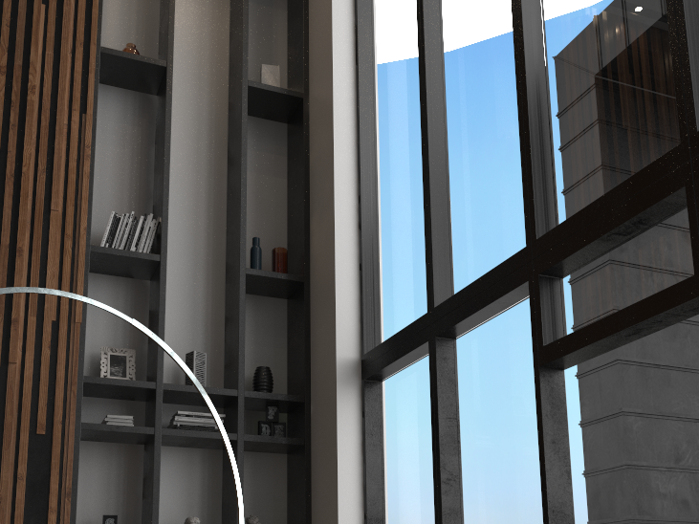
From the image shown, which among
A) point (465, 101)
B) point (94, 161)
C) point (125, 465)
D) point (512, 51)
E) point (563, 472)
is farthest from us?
point (94, 161)

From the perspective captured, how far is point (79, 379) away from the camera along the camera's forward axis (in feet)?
15.6

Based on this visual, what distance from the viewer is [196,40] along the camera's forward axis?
637 cm

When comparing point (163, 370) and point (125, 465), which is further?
point (163, 370)

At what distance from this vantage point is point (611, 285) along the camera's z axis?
3.29 metres

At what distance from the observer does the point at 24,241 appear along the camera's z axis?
4750 mm

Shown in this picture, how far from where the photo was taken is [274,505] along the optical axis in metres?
5.27

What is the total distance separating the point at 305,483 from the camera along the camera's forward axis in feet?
16.6

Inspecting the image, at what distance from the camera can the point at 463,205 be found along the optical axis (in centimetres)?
446

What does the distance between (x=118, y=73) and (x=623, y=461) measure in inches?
181

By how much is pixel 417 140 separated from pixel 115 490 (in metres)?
2.74

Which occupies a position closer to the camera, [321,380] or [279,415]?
[321,380]

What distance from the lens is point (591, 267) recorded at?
342 centimetres

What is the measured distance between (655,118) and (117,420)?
322 cm

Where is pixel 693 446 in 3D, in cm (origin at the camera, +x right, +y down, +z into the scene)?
(276, 146, 668)

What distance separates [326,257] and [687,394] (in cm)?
341

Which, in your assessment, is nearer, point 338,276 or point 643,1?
point 643,1

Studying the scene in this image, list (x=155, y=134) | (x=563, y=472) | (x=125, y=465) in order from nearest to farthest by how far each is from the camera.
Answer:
(x=563, y=472) → (x=125, y=465) → (x=155, y=134)

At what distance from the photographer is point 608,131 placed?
3496mm

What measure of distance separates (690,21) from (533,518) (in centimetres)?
192

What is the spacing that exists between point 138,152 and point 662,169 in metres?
3.79

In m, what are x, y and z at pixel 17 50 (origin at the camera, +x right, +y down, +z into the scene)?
(-1.97, -1.23, 5.23)

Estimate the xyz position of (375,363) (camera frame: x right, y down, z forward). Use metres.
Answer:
(0.15, 0.59, 4.88)
